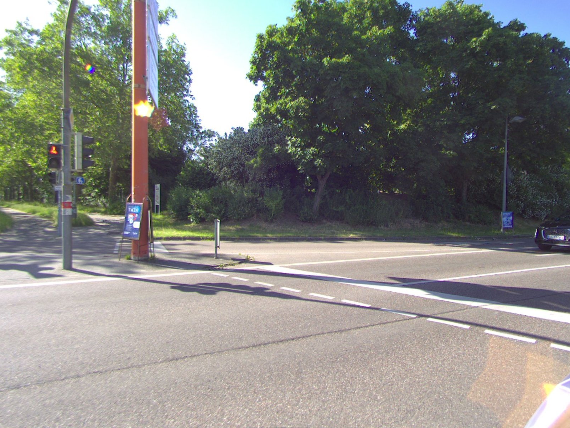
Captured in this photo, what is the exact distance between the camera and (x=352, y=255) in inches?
426

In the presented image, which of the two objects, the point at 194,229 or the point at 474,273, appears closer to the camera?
the point at 474,273

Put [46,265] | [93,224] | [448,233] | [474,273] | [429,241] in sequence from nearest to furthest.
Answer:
1. [474,273]
2. [46,265]
3. [429,241]
4. [448,233]
5. [93,224]

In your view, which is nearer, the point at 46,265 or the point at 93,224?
the point at 46,265

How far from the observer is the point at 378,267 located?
8.52 m

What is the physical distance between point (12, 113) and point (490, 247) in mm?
29159

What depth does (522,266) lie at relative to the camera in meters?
8.60

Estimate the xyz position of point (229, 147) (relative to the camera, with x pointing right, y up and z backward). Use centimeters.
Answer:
(-350, 408, -2250)

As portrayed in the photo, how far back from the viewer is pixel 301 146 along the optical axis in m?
18.3

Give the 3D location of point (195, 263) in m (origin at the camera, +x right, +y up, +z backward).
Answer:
(-2.31, -1.24, -9.18)

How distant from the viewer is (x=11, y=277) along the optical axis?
7403mm

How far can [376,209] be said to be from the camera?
1952 cm

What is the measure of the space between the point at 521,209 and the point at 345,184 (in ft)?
41.1

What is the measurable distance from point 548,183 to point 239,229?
80.9 feet

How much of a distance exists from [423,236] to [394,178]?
930 centimetres

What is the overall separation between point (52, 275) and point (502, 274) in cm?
977

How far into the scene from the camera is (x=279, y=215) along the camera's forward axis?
61.8 ft

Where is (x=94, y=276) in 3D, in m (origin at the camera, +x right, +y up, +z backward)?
(-4.05, -1.27, -7.54)

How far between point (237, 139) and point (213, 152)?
228cm

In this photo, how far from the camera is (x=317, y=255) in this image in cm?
1071

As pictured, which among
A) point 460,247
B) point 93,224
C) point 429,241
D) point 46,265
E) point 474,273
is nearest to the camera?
point 474,273

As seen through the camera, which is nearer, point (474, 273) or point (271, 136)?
point (474, 273)

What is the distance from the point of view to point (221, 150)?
75.0 ft
